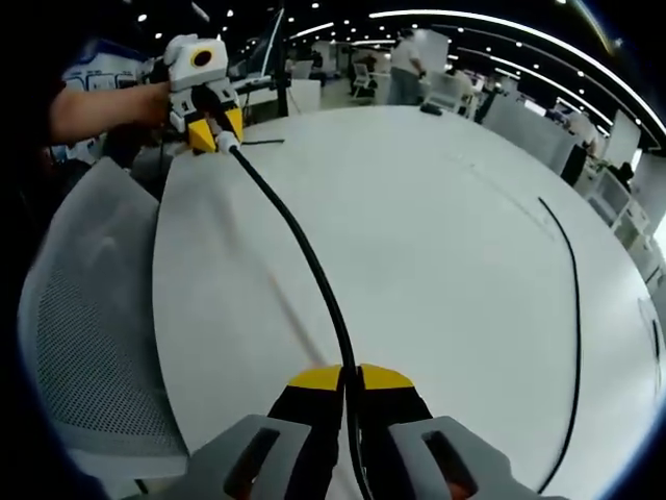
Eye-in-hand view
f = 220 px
the spot at pixel 400,175 rearward offset from the spot at pixel 408,264: 118 millimeters
distance between the spot at pixel 444,173 and the spot at pixel 408,264: 244 millimeters
straight-line distance the spot at pixel 198,211 to the spot at pixel 400,175: 326 millimeters
depth of the spot at pixel 444,173: 355 millimeters
farther from viewpoint the spot at pixel 246,409 vs the spot at pixel 198,211: the spot at pixel 198,211
the spot at pixel 228,134 vs the spot at pixel 457,409 farther: the spot at pixel 228,134
direct distance the spot at pixel 246,409–the spot at pixel 457,409: 165 millimeters
